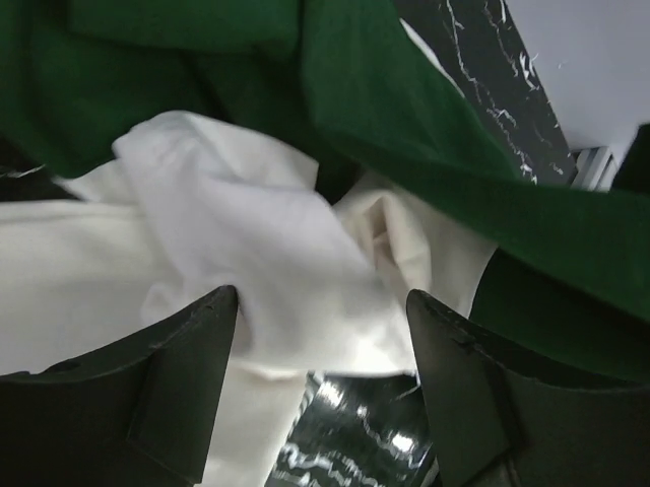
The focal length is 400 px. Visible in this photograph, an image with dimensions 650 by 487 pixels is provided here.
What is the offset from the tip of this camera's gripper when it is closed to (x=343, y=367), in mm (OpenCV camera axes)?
(9, 32, 19)

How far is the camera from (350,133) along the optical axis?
6.81 inches

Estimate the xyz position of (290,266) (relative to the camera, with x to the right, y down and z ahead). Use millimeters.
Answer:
(-14, 8, 158)

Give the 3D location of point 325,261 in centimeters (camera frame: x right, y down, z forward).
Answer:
(0.0, 0.6, 16.0)

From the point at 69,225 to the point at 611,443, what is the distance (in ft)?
0.620

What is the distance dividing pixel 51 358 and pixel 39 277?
3.5cm

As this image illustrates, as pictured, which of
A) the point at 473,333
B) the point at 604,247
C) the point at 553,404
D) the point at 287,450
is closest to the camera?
the point at 553,404

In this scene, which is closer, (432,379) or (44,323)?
(432,379)

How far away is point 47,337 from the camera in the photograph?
16.6 centimetres

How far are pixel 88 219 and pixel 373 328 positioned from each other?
0.429 ft

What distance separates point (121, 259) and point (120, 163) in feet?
0.141

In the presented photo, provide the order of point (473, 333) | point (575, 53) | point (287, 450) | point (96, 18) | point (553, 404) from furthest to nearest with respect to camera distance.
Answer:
point (575, 53) > point (287, 450) > point (96, 18) > point (473, 333) > point (553, 404)

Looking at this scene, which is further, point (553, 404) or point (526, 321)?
point (526, 321)

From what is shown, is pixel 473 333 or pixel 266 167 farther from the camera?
pixel 266 167

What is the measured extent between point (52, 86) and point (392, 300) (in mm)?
163

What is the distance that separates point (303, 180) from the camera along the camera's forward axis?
0.649 ft

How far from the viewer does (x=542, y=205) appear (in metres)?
0.138

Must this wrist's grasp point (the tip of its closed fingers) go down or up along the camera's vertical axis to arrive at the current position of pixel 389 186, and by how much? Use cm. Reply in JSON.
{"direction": "up", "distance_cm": 4.7}

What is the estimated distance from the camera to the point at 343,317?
0.161 m

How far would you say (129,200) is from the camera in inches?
6.93

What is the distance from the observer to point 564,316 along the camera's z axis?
0.500 ft

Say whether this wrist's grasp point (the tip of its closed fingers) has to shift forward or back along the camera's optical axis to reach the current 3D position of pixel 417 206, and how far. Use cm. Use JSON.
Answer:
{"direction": "forward", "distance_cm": 3.1}

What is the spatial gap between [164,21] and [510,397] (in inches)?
6.75

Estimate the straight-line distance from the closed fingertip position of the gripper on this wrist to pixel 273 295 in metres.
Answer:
0.021

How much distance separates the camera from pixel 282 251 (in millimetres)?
157

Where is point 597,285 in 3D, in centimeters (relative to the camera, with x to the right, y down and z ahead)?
(8.8, 1.2, 12.6)

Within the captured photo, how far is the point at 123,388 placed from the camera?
0.221ft
